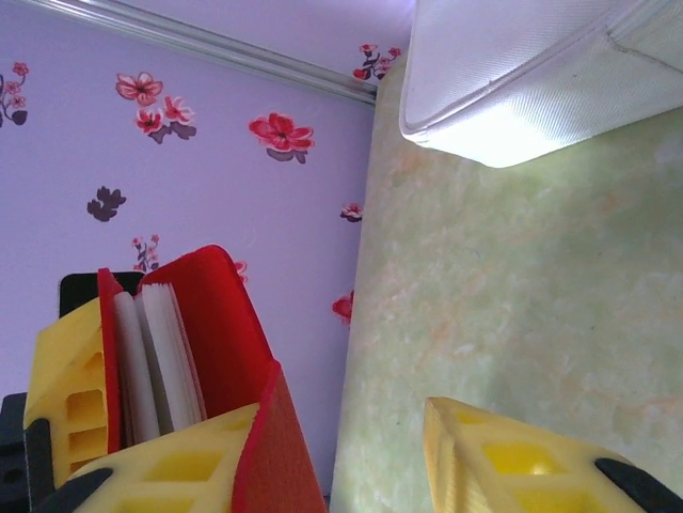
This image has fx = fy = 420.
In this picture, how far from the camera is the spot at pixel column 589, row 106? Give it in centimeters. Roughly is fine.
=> 24 centimeters
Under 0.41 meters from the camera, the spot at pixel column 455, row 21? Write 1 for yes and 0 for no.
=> 1
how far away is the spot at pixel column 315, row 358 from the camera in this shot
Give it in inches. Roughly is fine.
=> 29 inches
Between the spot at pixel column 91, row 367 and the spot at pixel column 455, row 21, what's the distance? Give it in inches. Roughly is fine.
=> 13 inches
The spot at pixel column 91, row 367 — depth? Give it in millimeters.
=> 121 millimeters
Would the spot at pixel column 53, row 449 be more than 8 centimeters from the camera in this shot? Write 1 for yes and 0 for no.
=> 1
